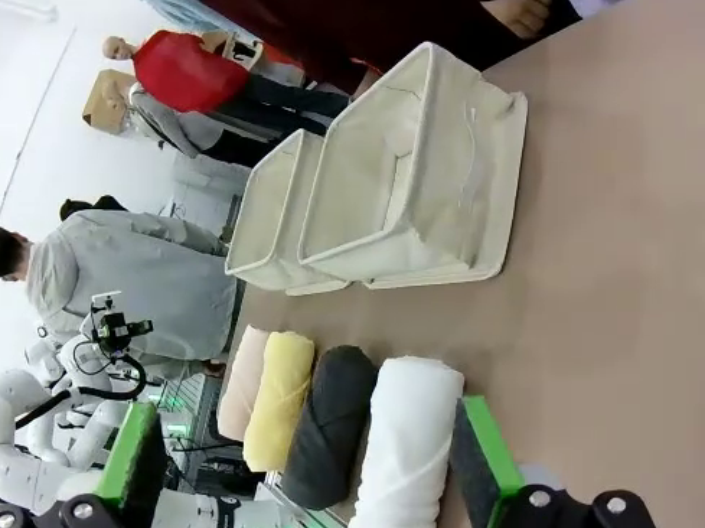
Operator: Ranking the spot at pixel 98,132 and the spot at pixel 421,155 by distance from the camera, which comes out farther?
[A] the spot at pixel 421,155
[B] the spot at pixel 98,132
Robot: B
Operator: From the camera, how far is the spot at pixel 518,56?
[A] 592 mm
[B] 404 mm
Robot: A
Operator: what is distance of the spot at pixel 513,374 to the camera
[A] 230 mm
[B] 461 mm
[C] 114 mm
[D] 57 mm
Robot: B
Operator: Camera-to-spot at pixel 36,10 range?
[A] 1926 mm
[B] 3972 mm
[C] 8192 mm
Robot: B
Operator: As seen in the photo, which lies farther from the camera: the spot at pixel 629,472 or the spot at pixel 265,296?
[A] the spot at pixel 629,472
[B] the spot at pixel 265,296
Robot: B
Operator: Judging from the image, how far is the spot at pixel 518,56 from the spot at pixel 265,296?
[A] 760 mm
[B] 2055 mm
[C] 462 mm
[D] 1250 mm
Robot: A
Operator: Estimate the distance that separates the spot at pixel 629,472 and the spot at pixel 98,132.
[A] 2418 mm
[B] 1152 mm
[C] 549 mm
[D] 5073 mm
Robot: D
